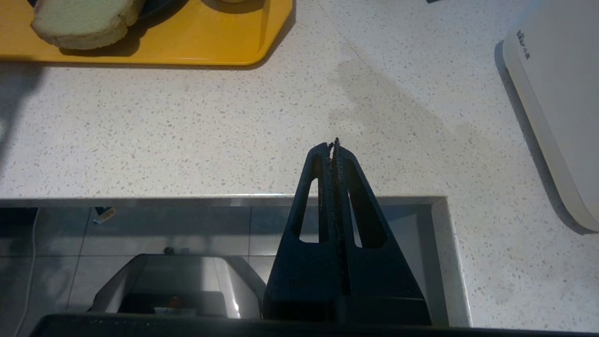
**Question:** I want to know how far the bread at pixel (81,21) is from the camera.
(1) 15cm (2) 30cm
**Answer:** 2

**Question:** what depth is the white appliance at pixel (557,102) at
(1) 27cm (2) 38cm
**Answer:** 1

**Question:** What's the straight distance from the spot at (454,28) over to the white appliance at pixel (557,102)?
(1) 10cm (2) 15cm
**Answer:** 2

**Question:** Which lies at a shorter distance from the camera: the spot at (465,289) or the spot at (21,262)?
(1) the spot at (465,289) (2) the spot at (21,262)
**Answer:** 1

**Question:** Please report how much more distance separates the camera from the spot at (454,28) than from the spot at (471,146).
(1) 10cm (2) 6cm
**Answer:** 2

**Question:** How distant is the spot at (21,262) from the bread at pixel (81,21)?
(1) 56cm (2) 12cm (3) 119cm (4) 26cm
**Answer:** 3

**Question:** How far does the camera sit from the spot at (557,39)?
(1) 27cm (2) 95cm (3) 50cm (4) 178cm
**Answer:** 1

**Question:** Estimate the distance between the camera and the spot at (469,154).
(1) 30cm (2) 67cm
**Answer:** 1

